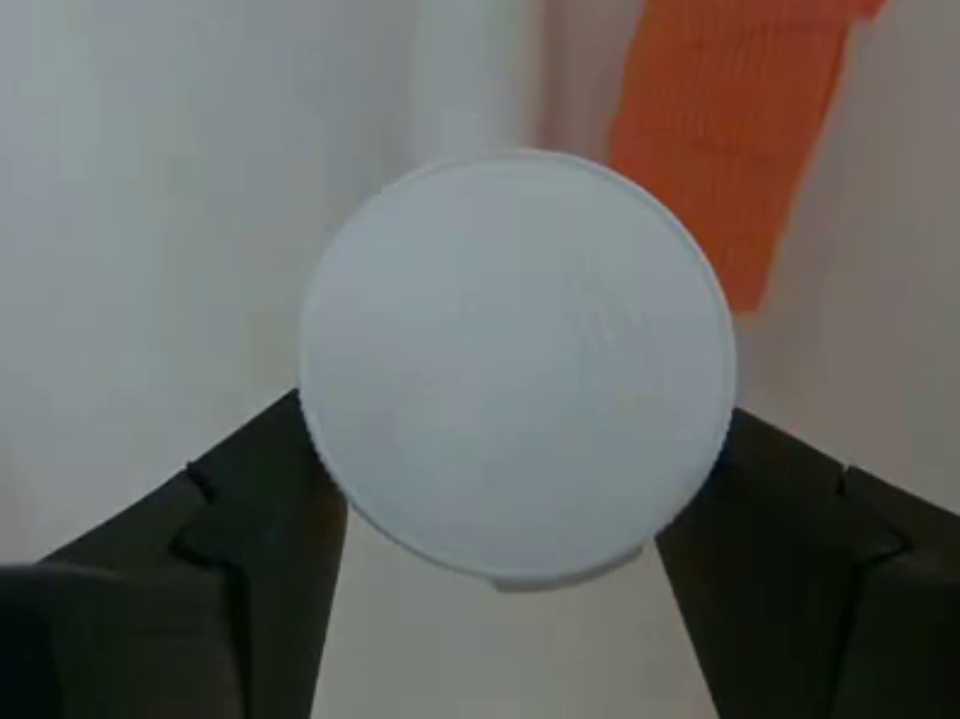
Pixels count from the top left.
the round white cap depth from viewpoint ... 3.1 inches
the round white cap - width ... 1.7 inches
